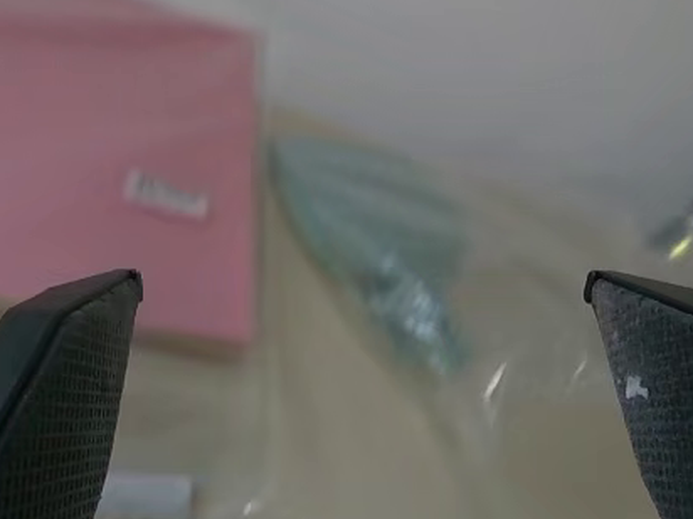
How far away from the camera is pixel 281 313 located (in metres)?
0.381

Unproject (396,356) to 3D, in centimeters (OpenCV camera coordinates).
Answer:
(2.9, 5.7, 39.5)

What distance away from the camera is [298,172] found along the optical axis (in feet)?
1.464

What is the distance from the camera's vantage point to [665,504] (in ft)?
0.279

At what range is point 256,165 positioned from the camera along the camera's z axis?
0.439m

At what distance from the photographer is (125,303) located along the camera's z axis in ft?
0.312

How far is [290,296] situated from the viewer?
0.391 m

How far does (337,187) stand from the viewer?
1.479 feet

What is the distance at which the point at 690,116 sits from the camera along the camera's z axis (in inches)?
33.08

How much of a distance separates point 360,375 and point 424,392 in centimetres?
3.8

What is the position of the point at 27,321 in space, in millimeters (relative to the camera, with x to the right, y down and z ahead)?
(-35, 7, 72)

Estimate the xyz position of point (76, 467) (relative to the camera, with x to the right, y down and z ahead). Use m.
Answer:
(-0.031, 0.024, 0.075)

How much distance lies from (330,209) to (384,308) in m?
0.078

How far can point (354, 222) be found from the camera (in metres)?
0.436
